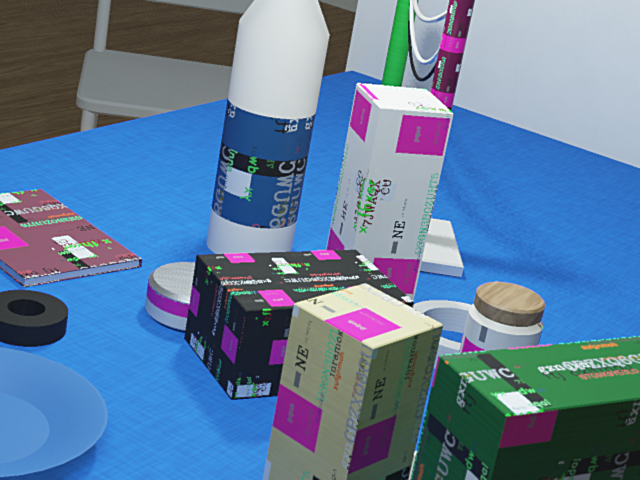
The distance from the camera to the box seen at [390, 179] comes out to 1.24 m.
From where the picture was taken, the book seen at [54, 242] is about 1.32 m away.
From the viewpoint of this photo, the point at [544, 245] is 1.57 m away.
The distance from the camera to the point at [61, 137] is 1.63 m.
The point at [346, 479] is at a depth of 0.85 m.
